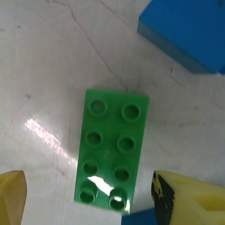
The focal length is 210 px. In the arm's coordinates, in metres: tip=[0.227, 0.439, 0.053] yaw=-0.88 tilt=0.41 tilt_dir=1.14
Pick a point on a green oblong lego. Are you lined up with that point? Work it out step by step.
Green oblong lego: at (113, 152)
Going straight down, the gripper lands at: (94, 167)
Error right in the picture ≈ 0.009 m
Error up in the picture ≈ 0.008 m
Picture right, in the arm's axes = (cos(yaw), sin(yaw)) = (cos(-0.88), sin(-0.88)) = (0.637, -0.771)
Picture up, in the arm's axes = (-sin(yaw), cos(yaw)) = (0.771, 0.637)
Move = error right × picture right + error up × picture up = 0.009 × (0.637, -0.771) + 0.008 × (0.771, 0.637) = (0.012, -0.002) m
Goal = tip + move = (0.227, 0.439) + (0.012, -0.002) = (0.239, 0.437) m
Distance to move = √(0.012² + (-0.002)²) = 0.012 m
Lined up (within 0.02 m)? 0.012 < 0.02, so yes
